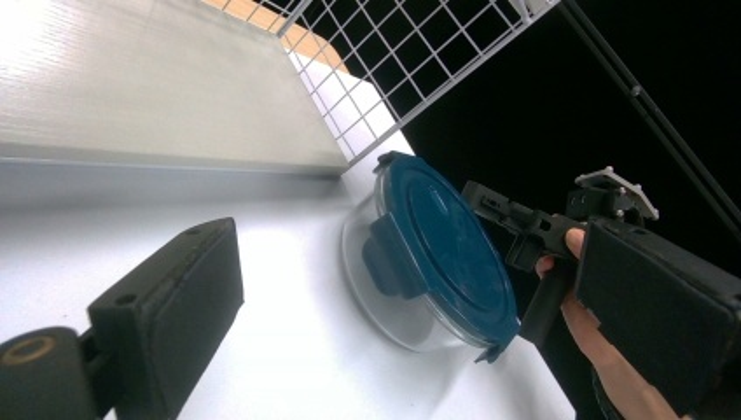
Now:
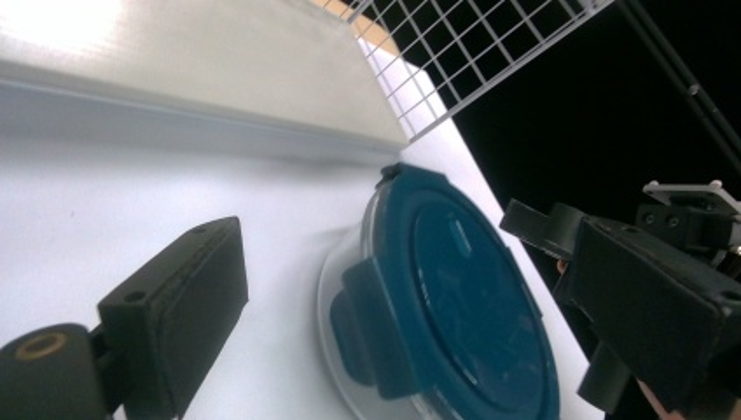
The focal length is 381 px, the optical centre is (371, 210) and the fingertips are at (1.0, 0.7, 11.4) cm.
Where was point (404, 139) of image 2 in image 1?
[344, 162]
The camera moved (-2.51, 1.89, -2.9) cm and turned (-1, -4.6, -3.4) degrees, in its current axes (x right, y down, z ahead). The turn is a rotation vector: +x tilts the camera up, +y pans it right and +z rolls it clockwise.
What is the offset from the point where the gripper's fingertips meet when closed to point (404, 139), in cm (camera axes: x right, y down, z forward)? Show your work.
In image 1: (344, 162)
Lens distortion: small
Without the rotation = (344, 162) rotated by (1, 4.6, 3.4) degrees = (378, 155)
Shift in x = 378 - 404 = -26 px
Pixels from centre = 378 - 371 = 7 px
Depth = (focal length · move right - pixels from centre · move ahead) / shift = (381 · (-2.51) - 7 · (-2.9)) / (-26) = (-956.31 - (-20.3)) / (-26) = -936.01 / (-26) = 36.0 cm
Right of the camera = (x - centre x) · depth / focal length = (404 - 371) · 36.0 / 381 = 3.1 cm
Down from the camera = (y - centre y) · depth / focal length = (139 - 210) · 36.0 / 381 = -6.7 cm
From the fingertips = (right, down, depth) - fingertips = (3.1, -6.7, 36.0) - (1.0, 0.7, 11.4) = (2.1, -7.4, 24.6) cm
Between the fingers? no
